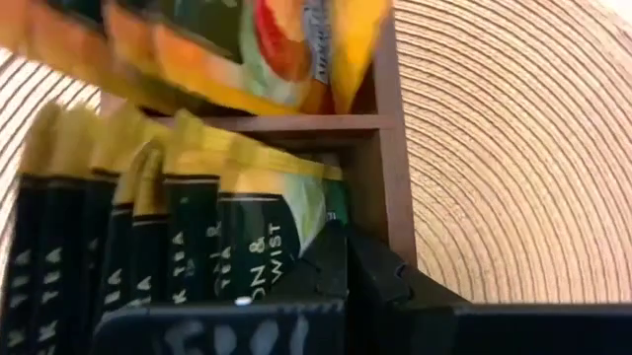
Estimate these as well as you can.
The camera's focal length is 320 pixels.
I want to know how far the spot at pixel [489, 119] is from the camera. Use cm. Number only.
12.0
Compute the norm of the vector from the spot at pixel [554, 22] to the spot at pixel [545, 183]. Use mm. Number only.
63
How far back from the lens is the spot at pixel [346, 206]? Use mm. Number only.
108
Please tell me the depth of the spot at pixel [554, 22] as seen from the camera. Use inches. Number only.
4.8
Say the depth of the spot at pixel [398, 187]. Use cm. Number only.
9.1
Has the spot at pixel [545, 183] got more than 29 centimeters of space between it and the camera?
nope
